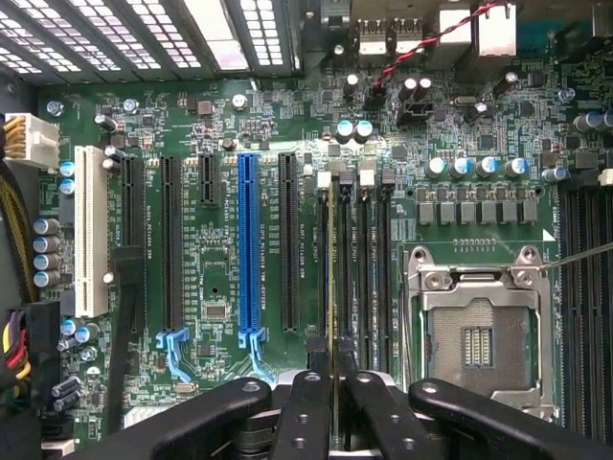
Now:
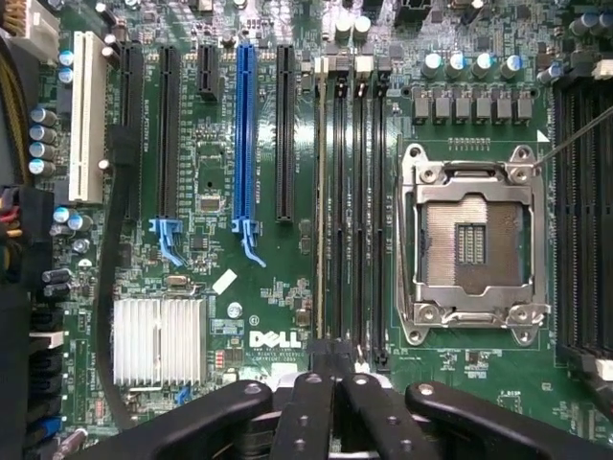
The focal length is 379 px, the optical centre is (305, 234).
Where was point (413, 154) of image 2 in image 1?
[418, 256]
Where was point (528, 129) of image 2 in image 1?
[533, 229]
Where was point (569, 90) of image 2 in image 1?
[574, 192]
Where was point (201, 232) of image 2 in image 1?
[208, 339]
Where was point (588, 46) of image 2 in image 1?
[593, 142]
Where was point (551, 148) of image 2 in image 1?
[557, 248]
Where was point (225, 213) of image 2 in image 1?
[231, 319]
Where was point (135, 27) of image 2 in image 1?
[134, 131]
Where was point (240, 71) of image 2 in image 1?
[242, 181]
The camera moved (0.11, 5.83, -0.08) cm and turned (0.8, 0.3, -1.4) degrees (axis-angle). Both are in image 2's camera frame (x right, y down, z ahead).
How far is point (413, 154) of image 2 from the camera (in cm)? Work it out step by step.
In image 1: (418, 256)
Lens distortion: small
With the camera's turn undone = (418, 256) rotated by (-0.8, -0.3, 1.4) degrees = (415, 264)
Disparity in y = 264 - 154 = 110 px
Pixels from centre = 264 - 234 = 30 px
Depth = (focal length * move down - pixels from centre * move ahead) / disparity = (379 * 5.83 - 30 * (-0.08)) / 110 = (2209.57 - (-2.4)) / 110 = 2211.97 / 110 = 20.1 cm
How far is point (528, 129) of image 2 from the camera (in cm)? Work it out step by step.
In image 1: (533, 229)
Lens distortion: small
With the camera's turn undone = (533, 229) rotated by (-0.8, -0.3, 1.4) degrees = (530, 240)
Disparity in y = 240 - 129 = 111 px
Pixels from centre = 240 - 234 = 6 px
Depth = (focal length * move down - pixels from centre * move ahead) / disparity = (379 * 5.83 - 6 * (-0.08)) / 111 = (2209.57 - (-0.48)) / 111 = 2210.05 / 111 = 19.9 cm
